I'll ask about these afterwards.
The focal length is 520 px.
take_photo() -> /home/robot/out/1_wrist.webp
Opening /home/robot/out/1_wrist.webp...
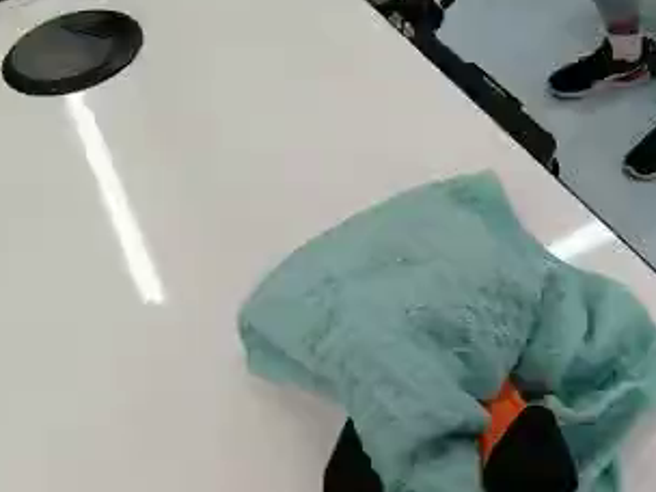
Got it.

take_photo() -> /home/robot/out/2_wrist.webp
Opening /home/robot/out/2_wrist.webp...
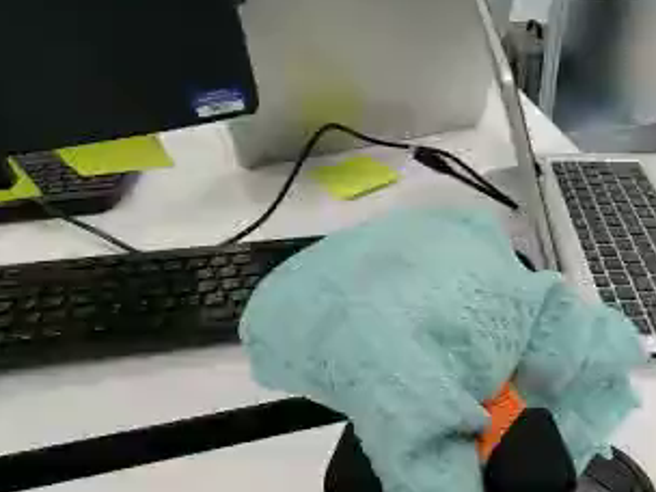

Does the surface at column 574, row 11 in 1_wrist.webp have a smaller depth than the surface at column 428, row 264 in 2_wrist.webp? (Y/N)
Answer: N
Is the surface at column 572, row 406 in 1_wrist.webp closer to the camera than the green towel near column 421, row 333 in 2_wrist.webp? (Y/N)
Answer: N
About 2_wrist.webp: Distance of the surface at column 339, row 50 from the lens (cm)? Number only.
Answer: 56.1
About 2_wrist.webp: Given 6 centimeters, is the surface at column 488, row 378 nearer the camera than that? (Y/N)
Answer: N
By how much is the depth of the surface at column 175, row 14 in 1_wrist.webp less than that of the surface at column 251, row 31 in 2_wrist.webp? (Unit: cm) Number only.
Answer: 11.8
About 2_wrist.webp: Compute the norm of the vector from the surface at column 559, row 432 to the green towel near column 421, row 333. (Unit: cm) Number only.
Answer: 4.3
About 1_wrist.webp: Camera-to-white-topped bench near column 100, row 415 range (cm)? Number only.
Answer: 23.1
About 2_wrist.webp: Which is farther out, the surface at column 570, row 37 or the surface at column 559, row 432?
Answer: surface at column 570, row 37
